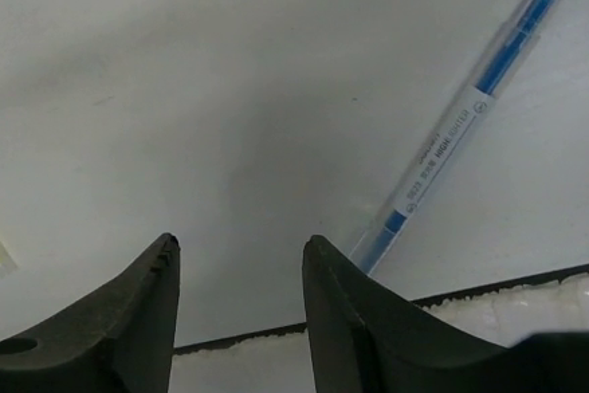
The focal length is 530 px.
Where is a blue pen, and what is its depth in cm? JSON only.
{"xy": [514, 40], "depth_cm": 15.3}
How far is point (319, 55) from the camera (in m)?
0.171
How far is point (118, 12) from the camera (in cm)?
18.6
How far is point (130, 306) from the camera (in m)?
0.091
